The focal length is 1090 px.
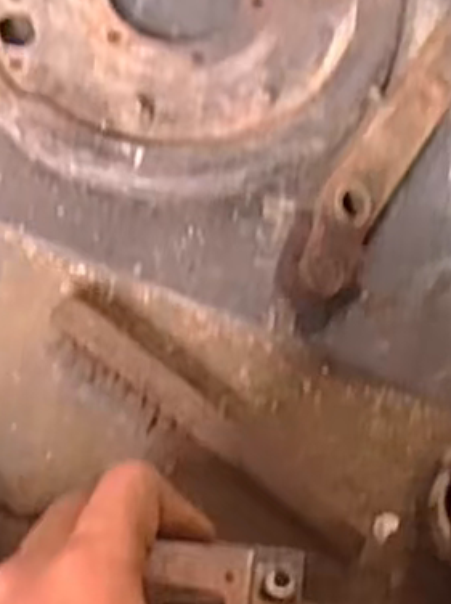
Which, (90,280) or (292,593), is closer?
(292,593)

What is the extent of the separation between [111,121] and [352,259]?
0.174 m

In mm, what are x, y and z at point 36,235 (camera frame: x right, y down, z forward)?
(-120, -41, 713)

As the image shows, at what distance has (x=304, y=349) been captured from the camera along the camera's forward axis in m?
0.694

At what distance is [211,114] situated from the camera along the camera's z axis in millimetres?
709

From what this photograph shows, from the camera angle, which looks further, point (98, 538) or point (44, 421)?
point (44, 421)

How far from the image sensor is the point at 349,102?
69.9 centimetres

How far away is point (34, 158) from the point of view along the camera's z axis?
2.287 feet

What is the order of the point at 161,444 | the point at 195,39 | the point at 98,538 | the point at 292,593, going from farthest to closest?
the point at 195,39 > the point at 161,444 > the point at 292,593 > the point at 98,538

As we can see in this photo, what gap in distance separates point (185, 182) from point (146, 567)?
376 mm

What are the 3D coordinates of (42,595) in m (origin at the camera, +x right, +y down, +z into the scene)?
(-0.054, 0.086, 0.315)

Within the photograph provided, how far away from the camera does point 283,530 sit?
25.77 inches

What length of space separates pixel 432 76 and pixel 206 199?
164 mm

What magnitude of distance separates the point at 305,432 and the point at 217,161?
0.176 meters

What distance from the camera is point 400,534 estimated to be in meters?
0.662

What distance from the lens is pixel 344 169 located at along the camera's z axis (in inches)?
26.75

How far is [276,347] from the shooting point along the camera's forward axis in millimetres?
693

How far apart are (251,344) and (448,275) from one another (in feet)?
0.445

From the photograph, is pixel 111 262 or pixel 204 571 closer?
pixel 204 571

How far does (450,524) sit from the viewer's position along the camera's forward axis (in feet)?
2.009

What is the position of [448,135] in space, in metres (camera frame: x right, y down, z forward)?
(0.148, -0.109, 0.730)

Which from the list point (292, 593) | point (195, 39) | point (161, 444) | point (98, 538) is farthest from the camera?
point (195, 39)

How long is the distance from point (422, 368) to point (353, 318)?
0.179 ft
